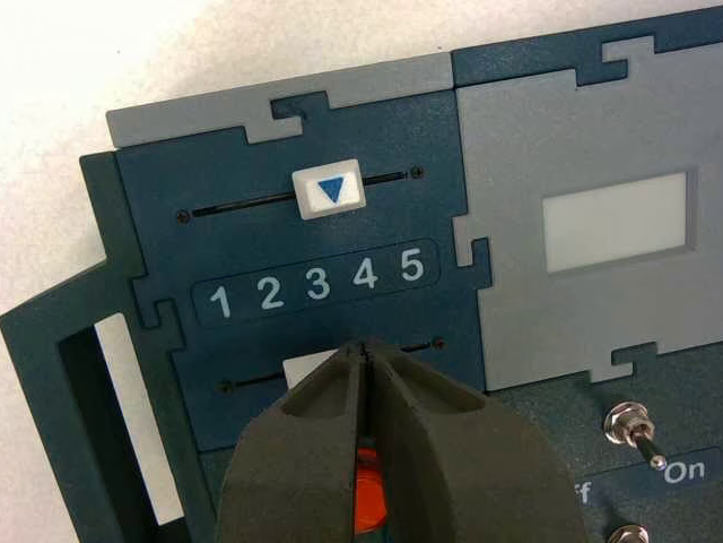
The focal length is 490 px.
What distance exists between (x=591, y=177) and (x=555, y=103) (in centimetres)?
2.6

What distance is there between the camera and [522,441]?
0.260 feet

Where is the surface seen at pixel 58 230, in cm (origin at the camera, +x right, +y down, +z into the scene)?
(-14.0, -1.9, 21.6)

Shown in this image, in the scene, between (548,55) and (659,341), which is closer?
(548,55)

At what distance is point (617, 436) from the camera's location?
17.9cm

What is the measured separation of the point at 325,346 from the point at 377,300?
0.022 metres

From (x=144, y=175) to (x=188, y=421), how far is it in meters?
0.079

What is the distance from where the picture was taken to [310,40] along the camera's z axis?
0.215 metres

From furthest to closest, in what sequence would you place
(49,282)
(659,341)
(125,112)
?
(49,282) > (659,341) > (125,112)

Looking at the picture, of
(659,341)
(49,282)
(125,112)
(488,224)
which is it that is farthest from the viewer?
(49,282)

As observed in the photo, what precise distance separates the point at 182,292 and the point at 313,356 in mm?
46

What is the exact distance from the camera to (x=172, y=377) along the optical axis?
0.151 meters

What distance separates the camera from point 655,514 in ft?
0.640

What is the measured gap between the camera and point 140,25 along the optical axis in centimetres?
20.2

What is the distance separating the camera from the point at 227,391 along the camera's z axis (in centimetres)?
15.5

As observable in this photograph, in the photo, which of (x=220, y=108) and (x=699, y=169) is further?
(x=699, y=169)

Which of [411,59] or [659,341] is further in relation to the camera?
[659,341]

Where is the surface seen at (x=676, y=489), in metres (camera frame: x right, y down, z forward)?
(0.120, 0.084, 0.194)

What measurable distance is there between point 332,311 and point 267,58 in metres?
0.126

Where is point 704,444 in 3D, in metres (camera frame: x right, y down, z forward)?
(0.128, 0.065, 0.190)

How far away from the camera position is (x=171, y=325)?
0.147 metres

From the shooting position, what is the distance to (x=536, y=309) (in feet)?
0.546

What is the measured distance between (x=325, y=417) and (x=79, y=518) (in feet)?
0.413
